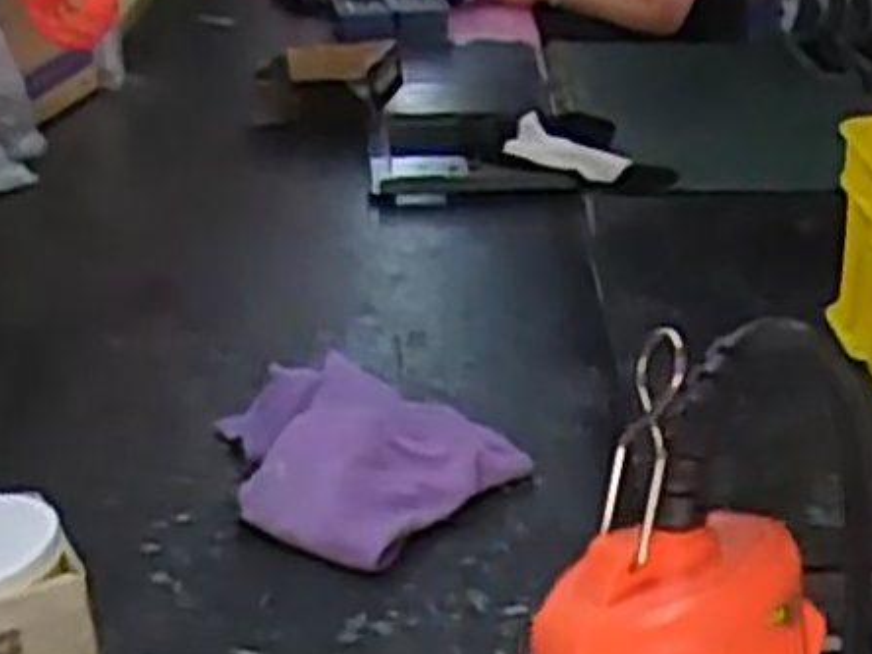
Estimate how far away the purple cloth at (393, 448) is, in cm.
111.2
